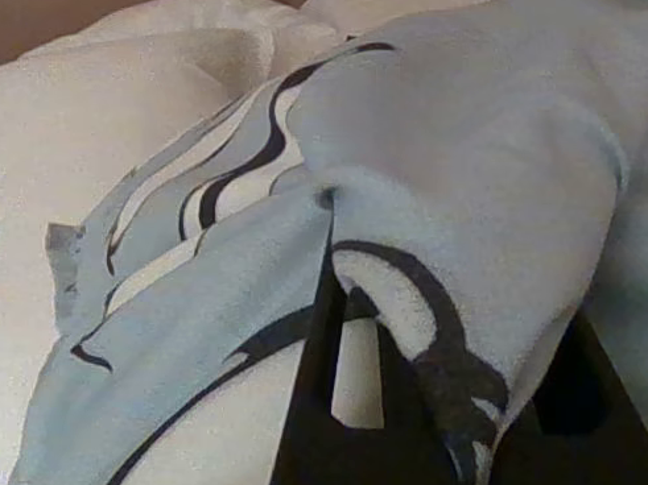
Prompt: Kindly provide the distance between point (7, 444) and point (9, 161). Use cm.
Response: 35 centimetres

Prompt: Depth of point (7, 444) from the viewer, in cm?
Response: 71 centimetres

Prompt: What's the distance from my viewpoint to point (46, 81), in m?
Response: 1.04 metres

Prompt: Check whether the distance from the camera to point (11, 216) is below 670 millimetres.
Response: no

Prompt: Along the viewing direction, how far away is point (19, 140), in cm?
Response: 97 centimetres

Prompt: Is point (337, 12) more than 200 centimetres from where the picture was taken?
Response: no

